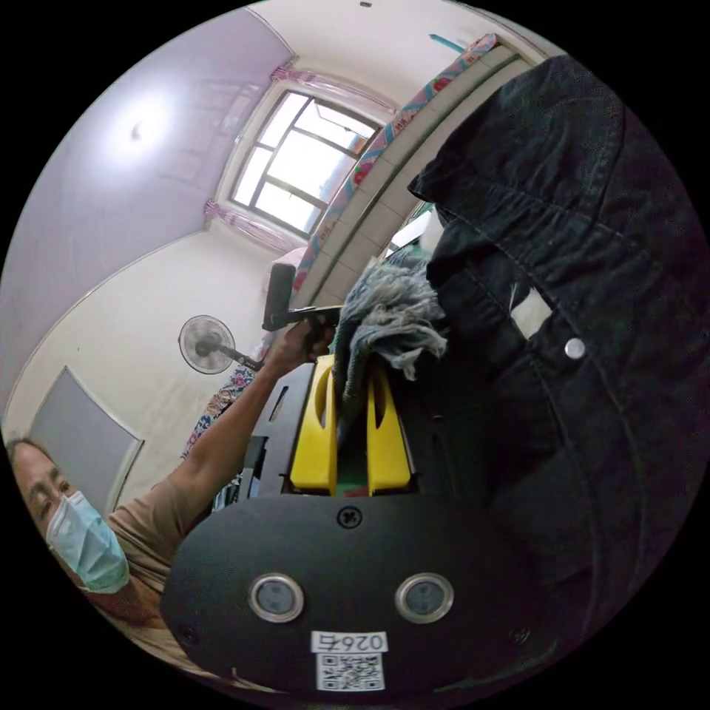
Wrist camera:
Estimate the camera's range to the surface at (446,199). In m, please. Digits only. 0.17
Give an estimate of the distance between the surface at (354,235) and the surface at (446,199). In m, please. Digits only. 1.21
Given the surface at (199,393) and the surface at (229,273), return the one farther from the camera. surface at (229,273)
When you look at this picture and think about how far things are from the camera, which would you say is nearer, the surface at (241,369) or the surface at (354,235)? surface at (354,235)
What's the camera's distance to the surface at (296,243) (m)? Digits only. 2.96
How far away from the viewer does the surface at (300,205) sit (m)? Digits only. 2.73
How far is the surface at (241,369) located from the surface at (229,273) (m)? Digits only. 1.68
